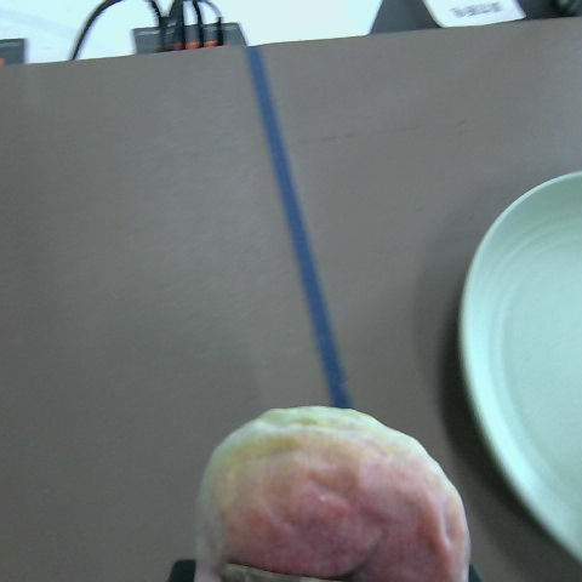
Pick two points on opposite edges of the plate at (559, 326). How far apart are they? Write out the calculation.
Physical size ~ 18.9 cm
Edges: (558, 178), (558, 540)
Size in pixels = 540 - 178 = 362 px
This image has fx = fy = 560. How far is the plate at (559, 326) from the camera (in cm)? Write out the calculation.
Depth = focal length * physical size / size in pixels = 560 * 18.9 / 362 = 29.2 cm
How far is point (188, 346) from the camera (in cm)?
28.2
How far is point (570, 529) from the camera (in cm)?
26.4
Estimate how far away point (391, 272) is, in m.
0.314
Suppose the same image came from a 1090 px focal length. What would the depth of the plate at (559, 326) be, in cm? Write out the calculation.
Depth = focal length * physical size / size in pixels = 1090 * 18.9 / 362 = 56.9 cm
